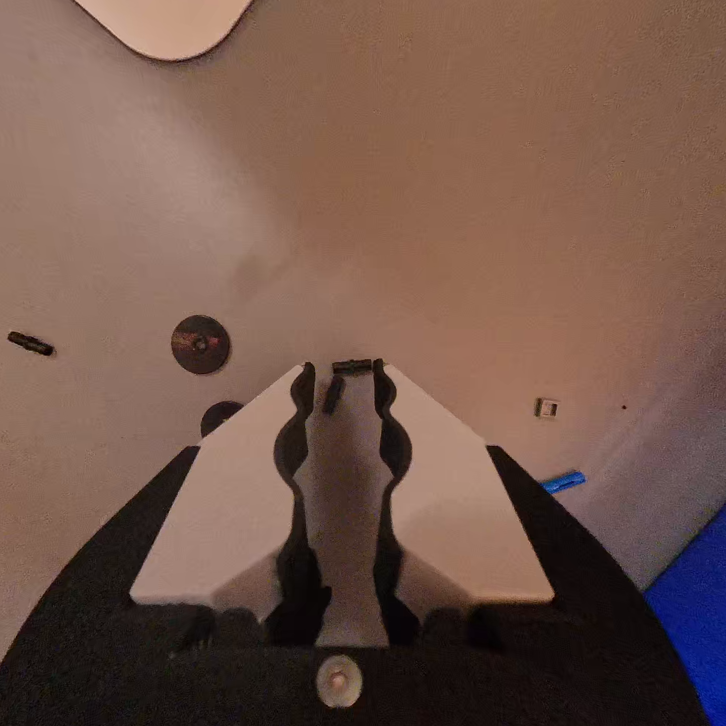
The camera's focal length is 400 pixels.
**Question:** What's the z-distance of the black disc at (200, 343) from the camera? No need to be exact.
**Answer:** Somewhere near 17cm.

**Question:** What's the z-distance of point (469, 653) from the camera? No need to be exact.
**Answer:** Somewhere near 5cm.

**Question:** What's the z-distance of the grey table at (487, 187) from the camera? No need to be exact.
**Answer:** Somewhere near 17cm.

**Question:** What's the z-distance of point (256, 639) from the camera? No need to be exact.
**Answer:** Somewhere near 5cm.

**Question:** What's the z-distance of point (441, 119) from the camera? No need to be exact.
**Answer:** Somewhere near 17cm.

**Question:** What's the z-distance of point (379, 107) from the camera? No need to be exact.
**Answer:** Somewhere near 17cm.

